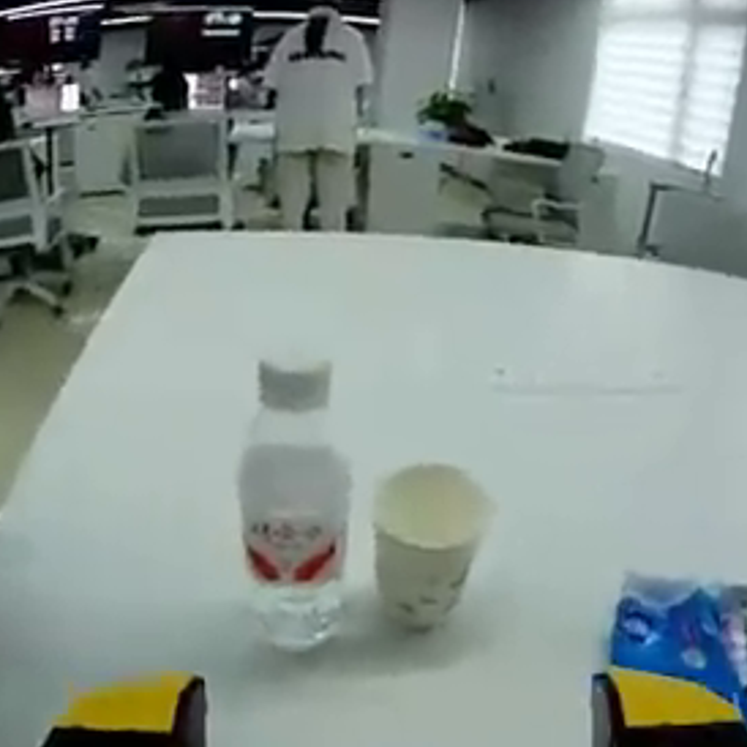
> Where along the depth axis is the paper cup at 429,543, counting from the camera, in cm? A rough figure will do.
around 29 centimeters
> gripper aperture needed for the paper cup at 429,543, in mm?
around 56 millimeters
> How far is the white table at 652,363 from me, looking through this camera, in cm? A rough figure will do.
around 73 centimeters
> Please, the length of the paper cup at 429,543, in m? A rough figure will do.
around 0.10 meters
